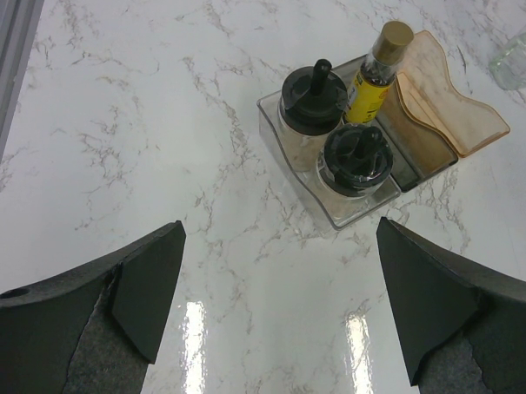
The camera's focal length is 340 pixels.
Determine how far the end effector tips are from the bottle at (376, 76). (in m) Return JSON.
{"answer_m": 0.232}
